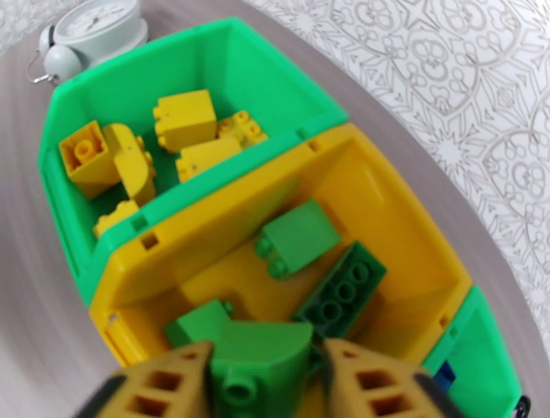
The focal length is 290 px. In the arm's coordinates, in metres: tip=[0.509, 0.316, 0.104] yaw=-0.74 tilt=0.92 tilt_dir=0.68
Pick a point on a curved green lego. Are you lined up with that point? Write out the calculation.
Curved green lego: pixel (261, 337)
Where the gripper would land if lowered straight down: (279, 354)
Gap right in the image ≈ -0.005 m
Gap up in the image ≈ 0.006 m
Image right, in the arm's axes = (cos(yaw), sin(yaw)) = (cos(-0.74), sin(-0.74)) = (0.738, -0.674)
Image up, in the arm's axes = (-sin(yaw), cos(yaw)) = (0.674, 0.738)
Move = gap right * image right + gap up * image up = -0.005 * (0.738, -0.674) + 0.006 * (0.674, 0.738) = (0.000, 0.008) m
Target = tip + move = (0.509, 0.316) + (0.000, 0.008) = (0.509, 0.324) m
Distance to move = sqrt(0.000^2 + 0.008^2) = 0.008 m
Lined up (within 0.02 m)? 0.008 < 0.02, so yes
